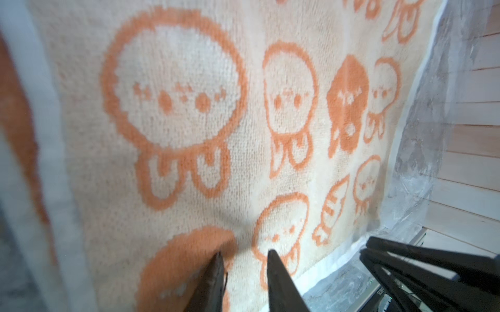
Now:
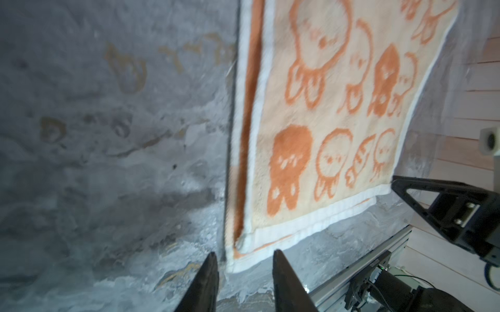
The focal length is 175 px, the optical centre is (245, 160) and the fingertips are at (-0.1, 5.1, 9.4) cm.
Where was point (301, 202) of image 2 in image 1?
[240, 307]
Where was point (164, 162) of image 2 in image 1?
out of view
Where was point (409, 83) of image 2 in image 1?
[391, 94]
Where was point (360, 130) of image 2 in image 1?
[321, 180]
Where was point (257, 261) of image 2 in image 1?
out of view
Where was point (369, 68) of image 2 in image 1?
[316, 101]
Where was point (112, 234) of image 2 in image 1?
out of view
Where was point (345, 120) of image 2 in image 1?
[290, 181]
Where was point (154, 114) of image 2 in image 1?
out of view
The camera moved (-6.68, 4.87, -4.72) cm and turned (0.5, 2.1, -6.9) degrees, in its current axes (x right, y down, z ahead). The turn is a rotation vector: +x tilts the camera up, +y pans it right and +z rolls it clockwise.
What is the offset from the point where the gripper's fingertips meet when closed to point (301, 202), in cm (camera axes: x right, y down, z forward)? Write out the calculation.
Same point in image 1: (240, 307)
Lens distortion: small
Corrected for the turn = (240, 307) rotated by (-0.5, -2.1, 6.9) degrees = (216, 308)
Parallax in y = 308 − 202 = 106 px
Pixels from centre = 308 − 160 = 148 px
Depth = (focal length × move down − pixels from centre × move ahead) / parallax = (175 × 4.87 − 148 × (-4.72)) / 106 = (852.25 − (-698.56)) / 106 = 1550.81 / 106 = 14.6 cm
Right of the camera ≈ 4.7 cm
Down from the camera ≈ 3.3 cm
Offset = (right, down, depth) − fingertips = (4.7, 3.3, 14.6) − (-0.1, 5.1, 9.4) = (4.8, -1.8, 5.2) cm
Between the fingers? no
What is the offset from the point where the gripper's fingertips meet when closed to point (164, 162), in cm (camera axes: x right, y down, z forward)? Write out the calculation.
Same point in image 1: out of view, so can't triangulate
Depth ≈ 8.8 cm
Right of the camera = (x − centre x) × depth / focal length = (164 − 245) × 8.8 / 175 = -4.1 cm
Down from the camera = (y − centre y) × depth / focal length = (162 − 160) × 8.8 / 175 = 0.1 cm
Offset = (right, down, depth) − fingertips = (-4.1, 0.1, 8.8) − (-0.1, 5.1, 9.4) = (-4.0, -5.0, -0.6) cm
Between the fingers? no
